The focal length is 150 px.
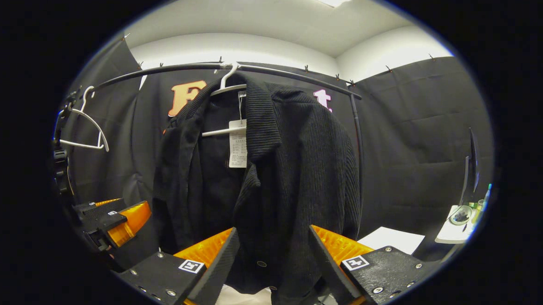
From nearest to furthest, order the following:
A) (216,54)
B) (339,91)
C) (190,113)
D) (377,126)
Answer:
1. (190,113)
2. (339,91)
3. (377,126)
4. (216,54)

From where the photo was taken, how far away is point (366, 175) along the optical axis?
3.857 ft

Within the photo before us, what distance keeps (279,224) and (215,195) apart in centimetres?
14.1

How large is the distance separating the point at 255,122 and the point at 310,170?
100mm

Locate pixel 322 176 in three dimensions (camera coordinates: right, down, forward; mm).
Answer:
(65, 34, 180)

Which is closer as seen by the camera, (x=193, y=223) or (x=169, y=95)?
(x=193, y=223)

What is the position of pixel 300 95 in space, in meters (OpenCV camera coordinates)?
(0.046, -0.103, 0.219)

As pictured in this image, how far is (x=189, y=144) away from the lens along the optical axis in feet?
0.793

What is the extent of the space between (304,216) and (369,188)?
4.362ft

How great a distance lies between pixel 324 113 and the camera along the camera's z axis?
20.2cm

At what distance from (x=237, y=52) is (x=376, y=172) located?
225.5cm

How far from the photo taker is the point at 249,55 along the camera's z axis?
5.271ft

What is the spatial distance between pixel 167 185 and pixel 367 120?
153.4cm

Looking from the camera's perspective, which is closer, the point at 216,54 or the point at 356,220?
the point at 356,220

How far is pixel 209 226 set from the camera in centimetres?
24.9

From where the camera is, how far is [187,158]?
0.236m

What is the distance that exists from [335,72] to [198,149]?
9.630 feet

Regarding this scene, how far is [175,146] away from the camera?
27.0 centimetres

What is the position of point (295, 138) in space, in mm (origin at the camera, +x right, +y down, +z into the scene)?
(35, -23, 215)

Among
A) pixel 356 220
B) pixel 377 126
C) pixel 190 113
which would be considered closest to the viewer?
pixel 356 220

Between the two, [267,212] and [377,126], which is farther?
[377,126]

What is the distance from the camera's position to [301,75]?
35.3 cm

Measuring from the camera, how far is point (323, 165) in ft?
0.600
